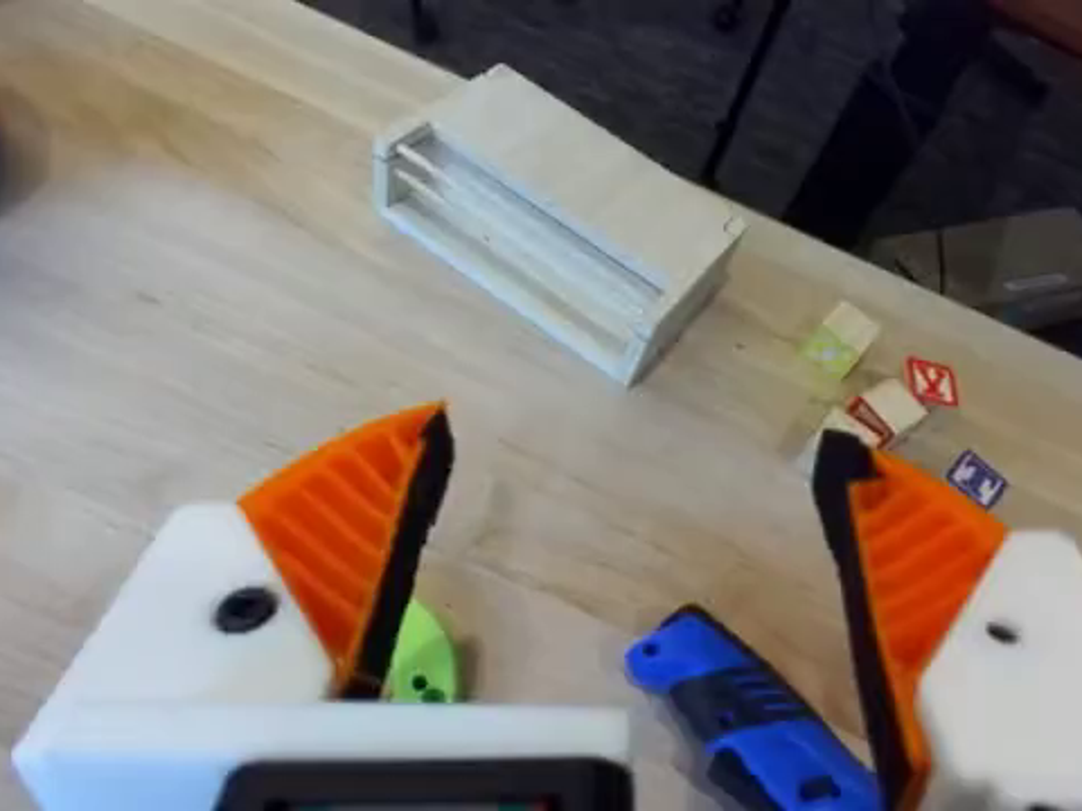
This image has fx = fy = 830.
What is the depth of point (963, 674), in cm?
11.6
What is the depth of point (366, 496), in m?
0.152
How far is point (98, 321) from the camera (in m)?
0.402
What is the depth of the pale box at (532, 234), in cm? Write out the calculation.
Physical size: about 12.1 cm
Edge pixels: (492, 296), (603, 129)
Size in pixels = sqrt((603 - 492)^2 + (296 - 129)^2) = 201 px
Distance = focal length * physical size / size in pixels = 830 * 12.1 / 201 = 50.0 cm
